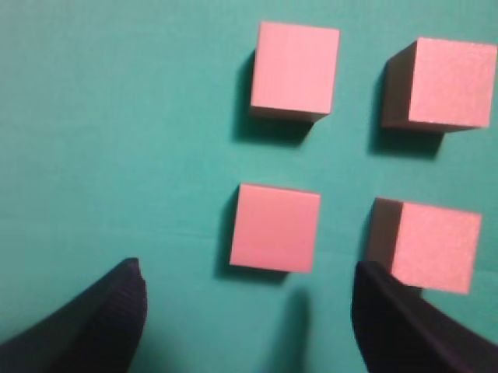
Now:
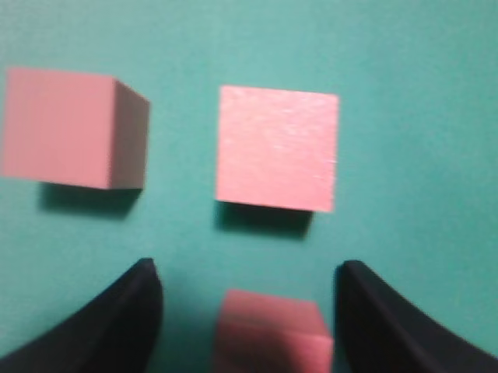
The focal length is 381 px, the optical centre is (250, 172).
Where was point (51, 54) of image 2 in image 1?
[233, 17]
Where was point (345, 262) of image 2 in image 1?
on the gripper
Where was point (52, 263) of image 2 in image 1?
[240, 181]
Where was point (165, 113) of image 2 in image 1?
hidden
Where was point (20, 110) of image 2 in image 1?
[258, 57]
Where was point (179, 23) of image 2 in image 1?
out of view
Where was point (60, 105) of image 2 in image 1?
[287, 53]
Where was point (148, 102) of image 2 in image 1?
hidden
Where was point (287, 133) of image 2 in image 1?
[450, 72]
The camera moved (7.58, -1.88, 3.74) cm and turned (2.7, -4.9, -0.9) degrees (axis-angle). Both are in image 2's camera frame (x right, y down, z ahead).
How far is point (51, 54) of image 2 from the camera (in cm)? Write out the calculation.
In image 1: (233, 17)
Lens distortion: small
Corrected for the turn = (233, 17) rotated by (-2.7, 4.9, 0.9) degrees = (268, 38)
Parallax in x = 268 - 51 = 217 px
Pixels from centre = 268 - 250 = 18 px
Depth = (focal length * move right - pixels from centre * move ahead) / parallax = (381 * 7.58 - 18 * 3.74) / 217 = (2887.98 - 67.32) / 217 = 2820.66 / 217 = 13.0 cm
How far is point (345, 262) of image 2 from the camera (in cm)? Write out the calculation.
In image 1: it moves with the camera, so can't triangulate
Depth by eye: about 11.3 cm
